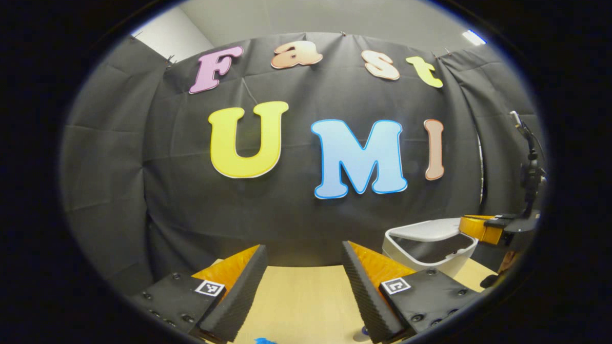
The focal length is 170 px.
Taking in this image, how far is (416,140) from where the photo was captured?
0.557 m

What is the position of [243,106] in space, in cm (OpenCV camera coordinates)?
(-25.9, -31.1, 59.8)

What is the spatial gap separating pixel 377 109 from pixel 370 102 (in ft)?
0.146

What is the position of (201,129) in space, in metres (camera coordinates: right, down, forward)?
(-0.460, -0.215, 0.596)

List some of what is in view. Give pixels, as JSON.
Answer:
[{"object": "wooden desktop", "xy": [302, 302]}, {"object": "white garbage bin", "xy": [454, 264]}]

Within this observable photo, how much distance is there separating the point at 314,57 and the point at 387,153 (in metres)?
0.562

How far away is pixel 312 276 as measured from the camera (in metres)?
0.549

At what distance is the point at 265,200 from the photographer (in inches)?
23.33

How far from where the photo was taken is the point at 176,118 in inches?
23.73

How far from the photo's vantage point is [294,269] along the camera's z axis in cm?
60.0

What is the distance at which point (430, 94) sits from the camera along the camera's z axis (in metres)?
0.536

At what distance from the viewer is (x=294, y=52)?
1.853ft

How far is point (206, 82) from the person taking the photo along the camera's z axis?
588mm

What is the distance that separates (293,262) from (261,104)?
75.4cm

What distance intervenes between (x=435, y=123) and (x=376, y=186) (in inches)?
17.76
